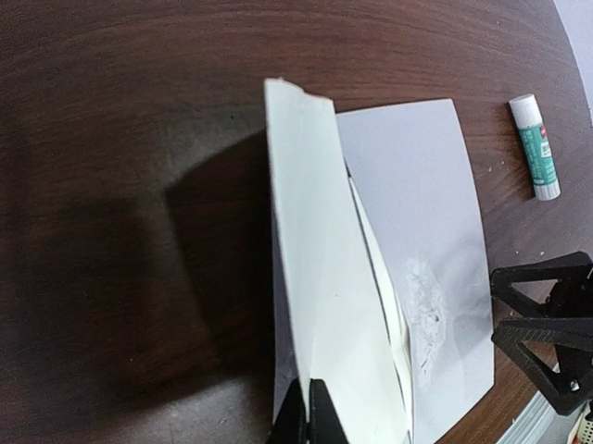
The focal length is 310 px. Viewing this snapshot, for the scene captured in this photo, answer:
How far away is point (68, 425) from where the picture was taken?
84mm

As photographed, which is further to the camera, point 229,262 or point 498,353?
point 498,353

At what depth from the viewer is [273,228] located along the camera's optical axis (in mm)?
121

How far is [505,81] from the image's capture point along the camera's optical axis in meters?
0.205

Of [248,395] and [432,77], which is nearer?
[248,395]

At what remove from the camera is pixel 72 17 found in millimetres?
80

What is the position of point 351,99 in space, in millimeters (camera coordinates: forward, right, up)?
(136, 22, 62)

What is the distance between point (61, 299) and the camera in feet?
0.283

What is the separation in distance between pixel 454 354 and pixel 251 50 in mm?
205

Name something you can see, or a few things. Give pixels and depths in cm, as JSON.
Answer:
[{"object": "letter", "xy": [324, 277], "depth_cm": 11.9}, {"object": "dark wood worktop", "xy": [111, 139], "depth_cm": 9.3}]

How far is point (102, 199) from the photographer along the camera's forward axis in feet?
0.305

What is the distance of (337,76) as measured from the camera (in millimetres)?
133

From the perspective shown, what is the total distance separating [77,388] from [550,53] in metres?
0.544

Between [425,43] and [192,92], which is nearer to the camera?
[192,92]

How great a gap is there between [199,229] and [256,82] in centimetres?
6.3

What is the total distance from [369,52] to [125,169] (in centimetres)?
12.7

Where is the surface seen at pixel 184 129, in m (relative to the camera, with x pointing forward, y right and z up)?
(0.105, -0.044, 0.038)

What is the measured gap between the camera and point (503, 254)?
7.83 inches
